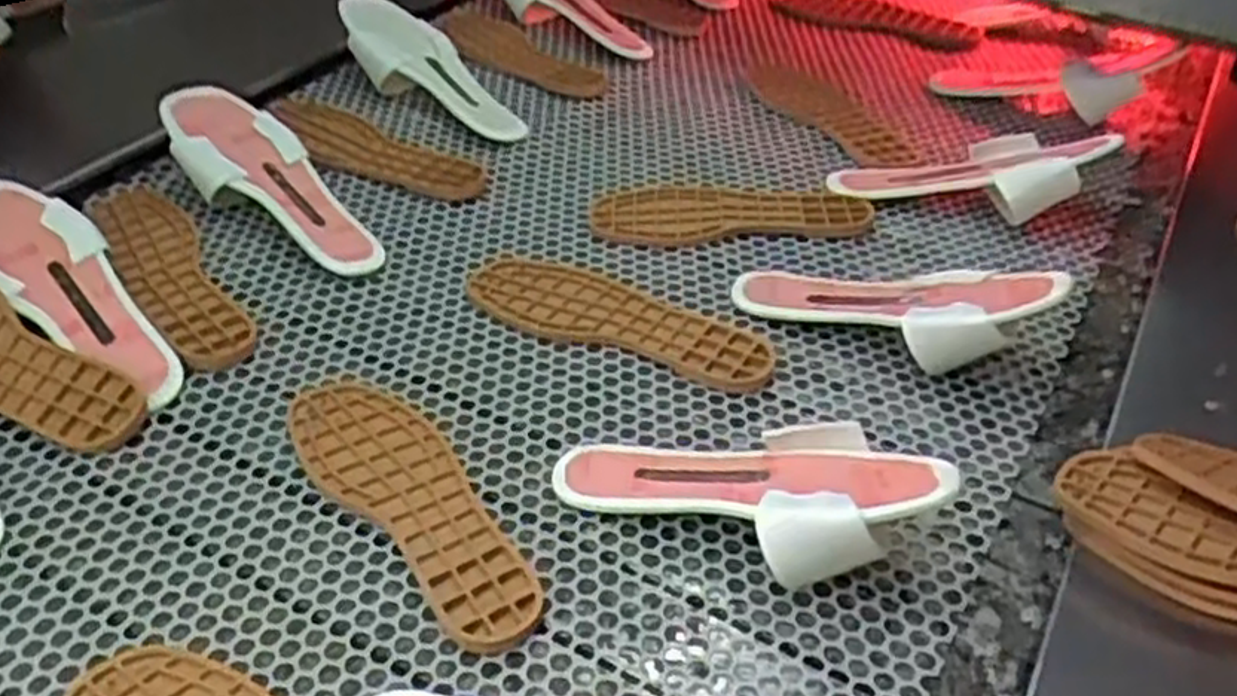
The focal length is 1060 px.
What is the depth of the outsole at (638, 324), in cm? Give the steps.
Edges: (467, 276), (774, 366)
Real span ≈ 25.6 cm
Span in pixels = sqrt((774 - 467)^2 + (366 - 276)^2) = 320 px
Distance = focal length * real span / span in pixels = 1060 * 25.6 / 320 = 84.8 cm
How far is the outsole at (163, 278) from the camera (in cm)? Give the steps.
Edges: (118, 189), (229, 368)
Real span ≈ 17.2 cm
Span in pixels = sqrt((229 - 118)^2 + (368 - 189)^2) = 211 px
Distance = focal length * real span / span in pixels = 1060 * 17.2 / 211 = 86.4 cm
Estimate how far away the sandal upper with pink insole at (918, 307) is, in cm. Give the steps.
Edges: (731, 294), (1069, 294)
Real span ≈ 26.3 cm
Span in pixels = 1069 - 731 = 338 px
Distance = focal length * real span / span in pixels = 1060 * 26.3 / 338 = 82.5 cm
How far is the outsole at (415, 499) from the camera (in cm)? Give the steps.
Edges: (311, 386), (530, 632)
Real span ≈ 21.6 cm
Span in pixels = sqrt((530 - 311)^2 + (632 - 386)^2) = 329 px
Distance = focal length * real span / span in pixels = 1060 * 21.6 / 329 = 69.6 cm
